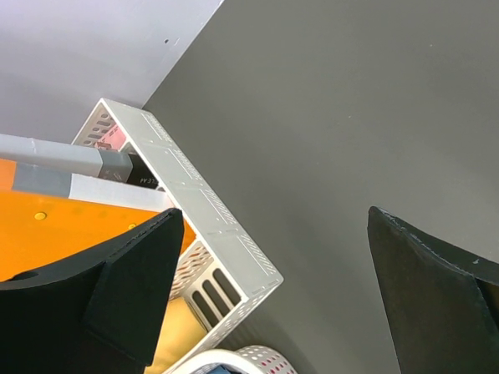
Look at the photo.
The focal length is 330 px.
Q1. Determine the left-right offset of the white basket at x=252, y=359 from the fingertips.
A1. 0.8 inches to the left, roughly.

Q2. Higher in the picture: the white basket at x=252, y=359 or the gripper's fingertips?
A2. In the picture, the gripper's fingertips appear higher than the white basket at x=252, y=359.

